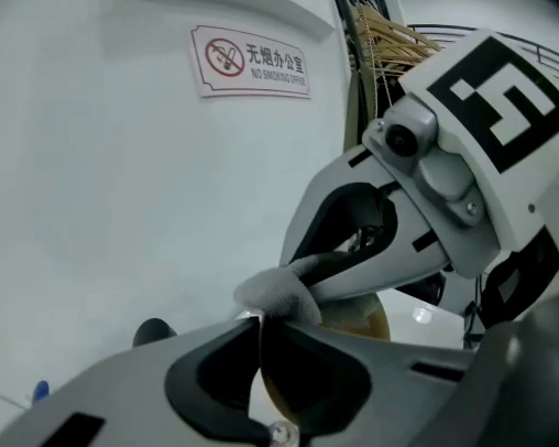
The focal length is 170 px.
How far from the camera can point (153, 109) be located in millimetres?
144

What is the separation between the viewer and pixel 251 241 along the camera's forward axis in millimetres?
300

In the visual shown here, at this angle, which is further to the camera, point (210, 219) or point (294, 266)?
point (210, 219)

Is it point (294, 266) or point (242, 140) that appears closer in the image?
point (294, 266)

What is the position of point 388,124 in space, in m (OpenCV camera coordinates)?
(0.056, -0.051, 0.072)

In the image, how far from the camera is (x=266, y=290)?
82 millimetres

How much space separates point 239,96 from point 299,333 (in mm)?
298

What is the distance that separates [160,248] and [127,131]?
0.15 m

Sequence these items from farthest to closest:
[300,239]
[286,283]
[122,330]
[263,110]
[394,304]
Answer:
[394,304], [263,110], [122,330], [300,239], [286,283]

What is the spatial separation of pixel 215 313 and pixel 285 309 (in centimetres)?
25.3

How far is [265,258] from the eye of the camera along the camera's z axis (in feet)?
1.10

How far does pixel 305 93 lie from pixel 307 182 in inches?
7.84

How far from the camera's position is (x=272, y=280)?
8.7 cm

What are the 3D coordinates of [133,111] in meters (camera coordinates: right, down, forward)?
(-0.159, -0.132, 0.128)

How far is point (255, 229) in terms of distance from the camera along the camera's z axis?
11.90 inches

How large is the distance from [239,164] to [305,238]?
18.9cm

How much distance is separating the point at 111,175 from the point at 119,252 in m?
0.09

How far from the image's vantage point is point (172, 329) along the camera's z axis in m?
0.13

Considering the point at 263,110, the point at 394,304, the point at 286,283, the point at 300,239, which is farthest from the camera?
the point at 394,304

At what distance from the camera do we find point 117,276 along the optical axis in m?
0.15

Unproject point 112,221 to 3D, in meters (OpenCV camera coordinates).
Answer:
(-0.190, -0.006, 0.138)

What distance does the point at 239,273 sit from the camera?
0.29m
